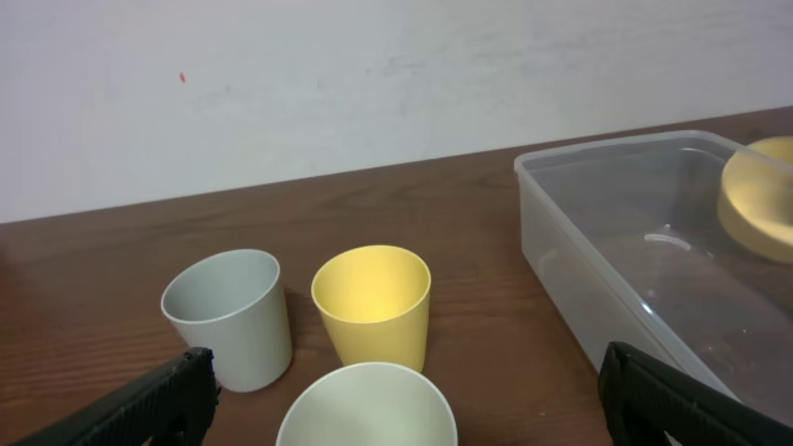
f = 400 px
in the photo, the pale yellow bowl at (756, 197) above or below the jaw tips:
above
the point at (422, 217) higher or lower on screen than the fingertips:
higher
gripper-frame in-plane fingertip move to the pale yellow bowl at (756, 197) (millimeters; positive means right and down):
(273, 44)
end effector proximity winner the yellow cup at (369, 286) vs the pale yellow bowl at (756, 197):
yellow cup
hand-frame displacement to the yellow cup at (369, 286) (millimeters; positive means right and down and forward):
(-22, 102, 178)
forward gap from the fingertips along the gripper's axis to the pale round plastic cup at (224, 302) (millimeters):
177
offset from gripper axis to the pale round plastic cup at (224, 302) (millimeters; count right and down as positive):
(-133, 117)
